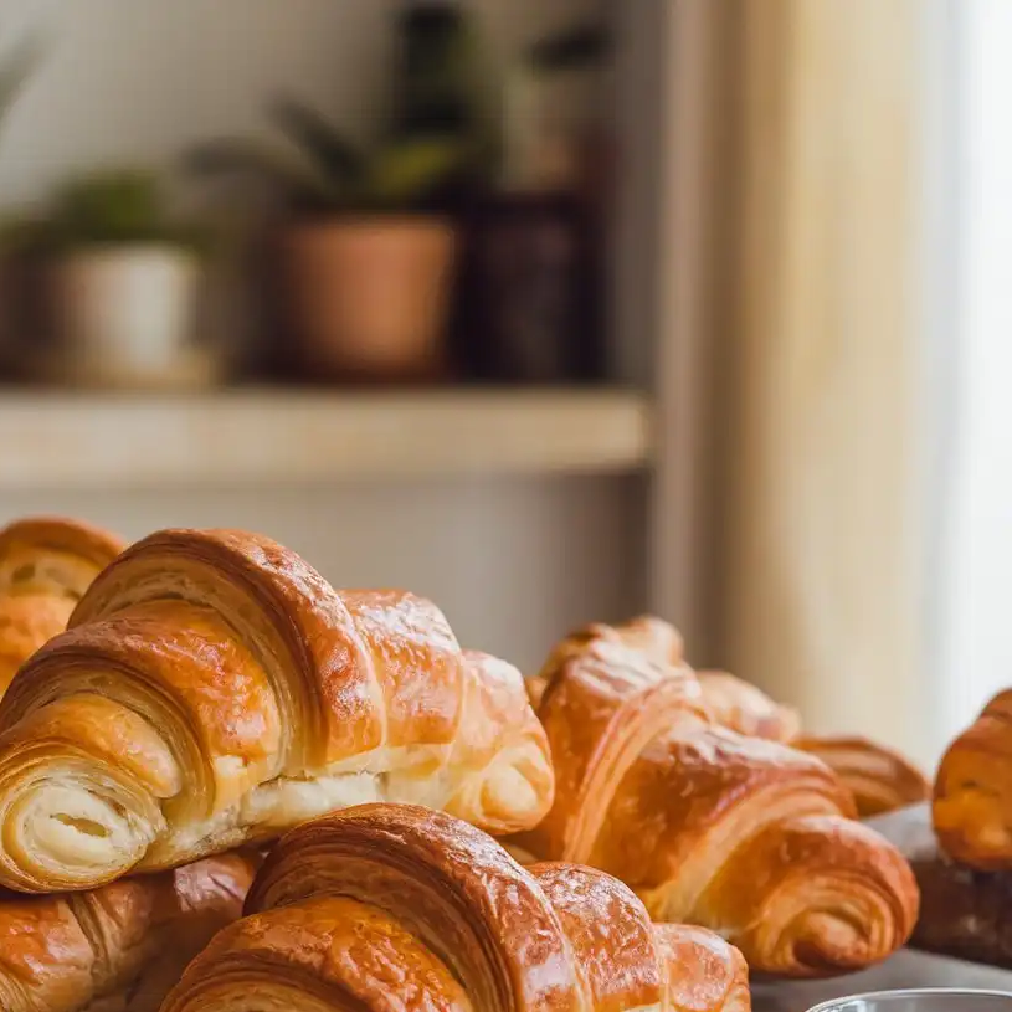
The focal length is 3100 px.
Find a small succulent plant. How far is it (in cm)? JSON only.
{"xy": [337, 164], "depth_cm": 235.3}
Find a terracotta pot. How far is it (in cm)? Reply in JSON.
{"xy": [370, 297], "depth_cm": 231.7}
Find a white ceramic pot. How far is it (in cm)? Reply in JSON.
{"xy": [126, 308], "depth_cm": 223.8}
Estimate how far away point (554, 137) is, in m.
2.436
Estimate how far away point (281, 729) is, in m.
1.213
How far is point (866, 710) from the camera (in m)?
2.310
